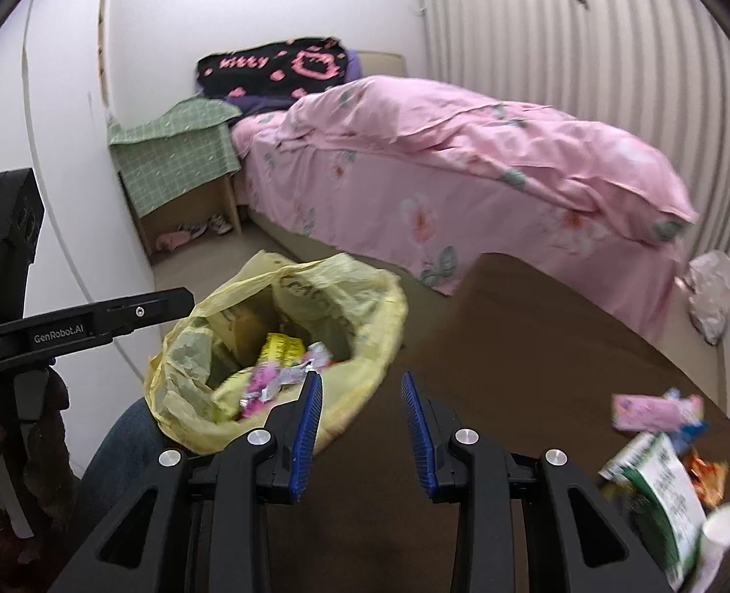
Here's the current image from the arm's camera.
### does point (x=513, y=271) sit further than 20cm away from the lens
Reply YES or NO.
YES

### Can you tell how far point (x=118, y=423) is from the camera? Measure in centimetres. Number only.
22

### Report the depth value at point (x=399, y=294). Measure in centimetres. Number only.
30

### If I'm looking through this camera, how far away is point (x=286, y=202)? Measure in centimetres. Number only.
112

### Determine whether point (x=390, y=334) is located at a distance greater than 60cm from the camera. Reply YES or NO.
NO

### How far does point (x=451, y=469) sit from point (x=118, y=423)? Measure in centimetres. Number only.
33

